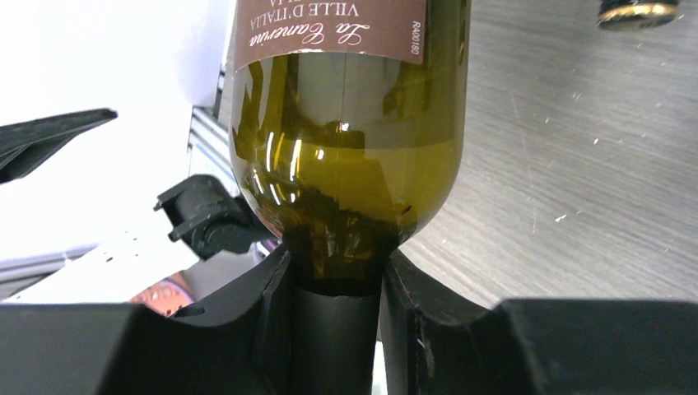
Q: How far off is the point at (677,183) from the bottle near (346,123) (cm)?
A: 24.0 centimeters
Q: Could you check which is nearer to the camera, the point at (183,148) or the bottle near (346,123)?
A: the bottle near (346,123)
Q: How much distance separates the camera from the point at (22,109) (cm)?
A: 49.1 centimeters
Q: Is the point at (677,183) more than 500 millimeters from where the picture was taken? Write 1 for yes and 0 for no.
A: 0
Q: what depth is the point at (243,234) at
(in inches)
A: 15.7 inches
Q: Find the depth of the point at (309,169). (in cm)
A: 8.6 centimeters
